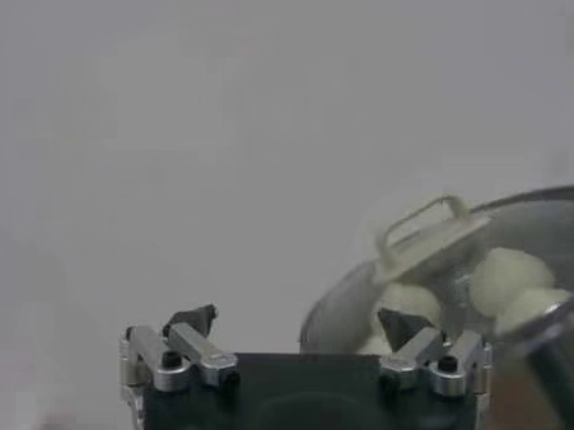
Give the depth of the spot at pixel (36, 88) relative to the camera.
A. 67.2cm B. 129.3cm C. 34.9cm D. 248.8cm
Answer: A.
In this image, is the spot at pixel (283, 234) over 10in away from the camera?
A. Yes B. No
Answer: A.
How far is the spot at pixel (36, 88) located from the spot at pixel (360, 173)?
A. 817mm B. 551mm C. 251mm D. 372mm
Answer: B.
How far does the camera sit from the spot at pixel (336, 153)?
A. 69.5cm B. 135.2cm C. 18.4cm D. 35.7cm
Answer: A.
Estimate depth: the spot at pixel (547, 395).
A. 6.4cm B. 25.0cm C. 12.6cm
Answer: B.
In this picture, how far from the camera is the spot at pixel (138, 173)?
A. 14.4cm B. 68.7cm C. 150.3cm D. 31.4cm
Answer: B.
